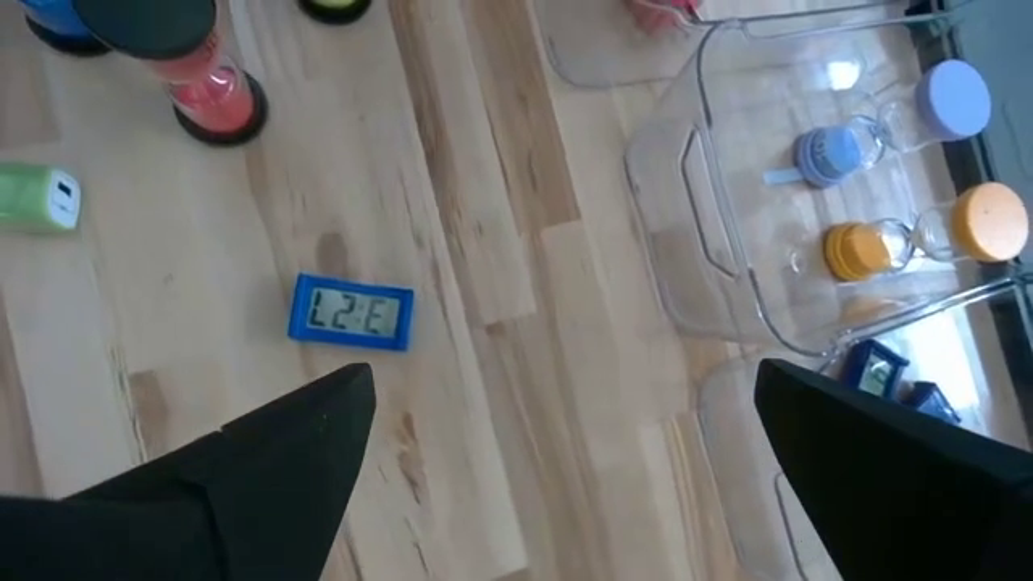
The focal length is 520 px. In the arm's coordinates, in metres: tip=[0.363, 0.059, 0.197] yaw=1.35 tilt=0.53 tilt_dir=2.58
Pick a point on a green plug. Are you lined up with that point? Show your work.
Green plug: pixel (41, 194)
Where the gripper would land: (478, 366)
Gap right in the picture ~ -0.210 m
Gap up in the picture ~ 0.079 m
Picture right, in the arm's axes = (cos(yaw), sin(yaw)) = (cos(1.35), sin(1.35)) = (0.219, 0.976)
Picture up, in the arm's axes = (-sin(yaw), cos(yaw)) = (-0.976, 0.219)
Move = gap right * picture right + gap up * picture up = -0.210 * (0.219, 0.976) + 0.079 * (-0.976, 0.219) = (-0.123, -0.188) m
Goal = tip + move = (0.363, 0.059) + (-0.123, -0.188) = (0.240, -0.129) m
Distance to move = sqrt((-0.123)**2 + (-0.188)**2) = 0.225 m
Lined up (within 0.02 m)? 0.225 >= 0.02, so no
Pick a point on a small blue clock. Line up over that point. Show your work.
Small blue clock: pixel (346, 313)
Where the gripper would land: (478, 366)
Gap right in the picture ~ -0.074 m
Gap up in the picture ~ 0.028 m
Picture right, in the arm's axes = (cos(yaw), sin(yaw)) = (cos(1.35), sin(1.35)) = (0.219, 0.976)
Picture up, in the arm's axes = (-sin(yaw), cos(yaw)) = (-0.976, 0.219)
Move = gap right * picture right + gap up * picture up = -0.074 * (0.219, 0.976) + 0.028 * (-0.976, 0.219) = (-0.044, -0.066) m
Goal = tip + move = (0.363, 0.059) + (-0.044, -0.066) = (0.319, -0.007) m
Distance to move = sqrt((-0.044)**2 + (-0.066)**2) = 0.079 m
Lined up before moving (within 0.02 m)? 0.079 >= 0.02, so no
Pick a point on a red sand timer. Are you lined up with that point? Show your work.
Red sand timer: pixel (163, 31)
Where the gripper would land: (478, 366)
Gap right in the picture ~ -0.133 m
Gap up in the picture ~ 0.126 m
Picture right, in the arm's axes = (cos(yaw), sin(yaw)) = (cos(1.35), sin(1.35)) = (0.219, 0.976)
Picture up, in the arm's axes = (-sin(yaw), cos(yaw)) = (-0.976, 0.219)
Move = gap right * picture right + gap up * picture up = -0.133 * (0.219, 0.976) + 0.126 * (-0.976, 0.219) = (-0.152, -0.102) m
Goal = tip + move = (0.363, 0.059) + (-0.152, -0.102) = (0.211, -0.043) m
Distance to move = sqrt((-0.152)**2 + (-0.102)**2) = 0.183 m
Lined up (within 0.02 m)? 0.183 >= 0.02, so no
